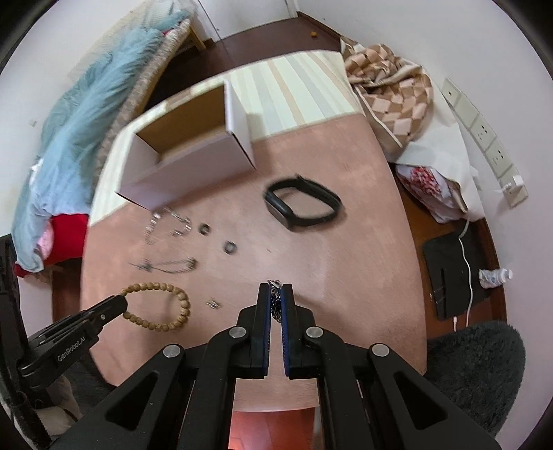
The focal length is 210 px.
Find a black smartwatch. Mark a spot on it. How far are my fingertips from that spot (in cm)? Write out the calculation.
Where the fingertips would meet: at (276, 294), depth ≈ 12.9 cm
Black smartwatch: at (311, 188), depth ≈ 21.2 cm
Ahead = object depth − fingertip depth = 21.2 − 12.9 = 8.3 cm
Right of the fingertips ≈ 3.7 cm
Down from the fingertips ≈ -8.4 cm
Straight-line distance = √(ahead² + right² + down²) = √(8.3² + 3.7² + (-8.4)²) = 12.4 cm
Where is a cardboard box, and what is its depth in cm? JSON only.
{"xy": [198, 146], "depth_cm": 19.9}
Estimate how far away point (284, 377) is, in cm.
17.7
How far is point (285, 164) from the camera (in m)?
0.246
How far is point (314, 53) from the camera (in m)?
0.315
